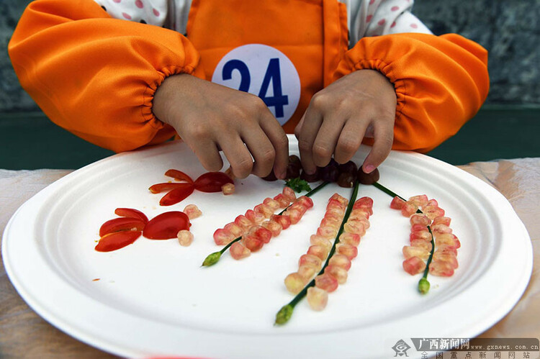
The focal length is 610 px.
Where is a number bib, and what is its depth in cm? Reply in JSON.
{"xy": [262, 77], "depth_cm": 45.1}
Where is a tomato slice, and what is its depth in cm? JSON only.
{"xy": [166, 225], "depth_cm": 32.6}
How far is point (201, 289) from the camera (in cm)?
28.4
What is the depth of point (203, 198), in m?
0.366
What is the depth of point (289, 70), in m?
0.451
